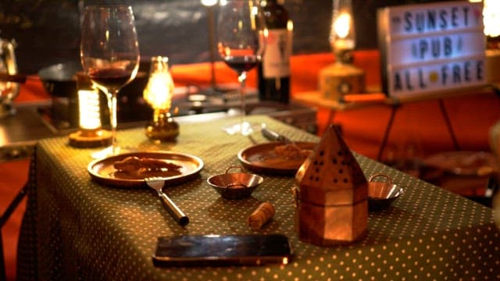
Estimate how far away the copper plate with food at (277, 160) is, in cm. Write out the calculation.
Opposite edges: (237, 154), (311, 152)
Physical size across the line of sight ≈ 15.8 cm
Apparent size = √((311 - 237)² + (154 - 152)²) = 74 px
Focal length ≈ 690 px
Distance from the camera = focal length × physical size / apparent size = 690 × 15.8 / 74 = 147.3 cm
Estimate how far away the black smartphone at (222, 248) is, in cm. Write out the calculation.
Opposite edges: (154, 251), (291, 249)
Physical size across the line of sight ≈ 18.9 cm
Apparent size = √((291 - 154)² + (251 - 249)²) = 137 px
Distance from the camera = focal length × physical size / apparent size = 690 × 18.9 / 137 = 95.2 cm
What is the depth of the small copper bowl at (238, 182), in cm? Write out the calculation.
Opposite edges: (206, 180), (263, 180)
Physical size across the line of sight ≈ 10.5 cm
Apparent size = 263 - 206 = 57 px
Distance from the camera = focal length × physical size / apparent size = 690 × 10.5 / 57 = 127.1 cm
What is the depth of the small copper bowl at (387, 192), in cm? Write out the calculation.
Opposite edges: (381, 173), (381, 210)
Physical size across the line of sight ≈ 6.3 cm
Apparent size = 210 - 173 = 37 px
Distance from the camera = focal length × physical size / apparent size = 690 × 6.3 / 37 = 117.5 cm
